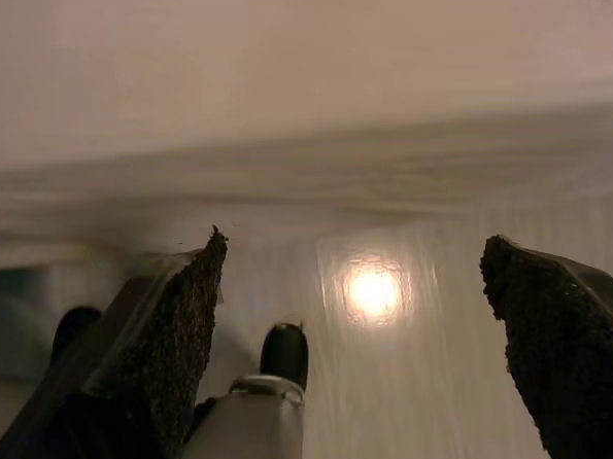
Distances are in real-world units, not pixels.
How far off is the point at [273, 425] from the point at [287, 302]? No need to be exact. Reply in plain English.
My estimate is 414 mm.
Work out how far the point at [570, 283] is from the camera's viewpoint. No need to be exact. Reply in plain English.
Estimated at 74 mm.
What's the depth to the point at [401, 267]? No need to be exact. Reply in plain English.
Close to 675 mm.
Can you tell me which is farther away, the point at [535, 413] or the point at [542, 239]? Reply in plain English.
It's the point at [542, 239].
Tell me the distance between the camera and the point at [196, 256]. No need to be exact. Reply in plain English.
Close to 91 mm.
